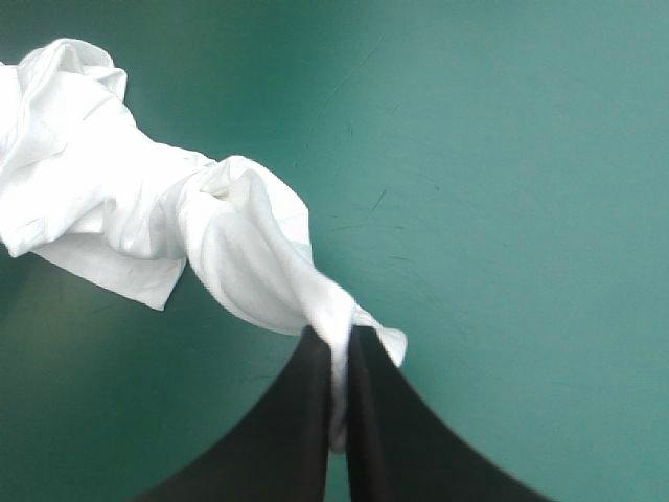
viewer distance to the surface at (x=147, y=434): 339 millimeters.
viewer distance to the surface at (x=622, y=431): 311 millimeters.
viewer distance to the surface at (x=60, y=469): 340 millimeters.
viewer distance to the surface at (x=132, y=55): 396 millimeters.
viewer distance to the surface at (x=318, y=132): 370 millimeters.
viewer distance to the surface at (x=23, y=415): 349 millimeters.
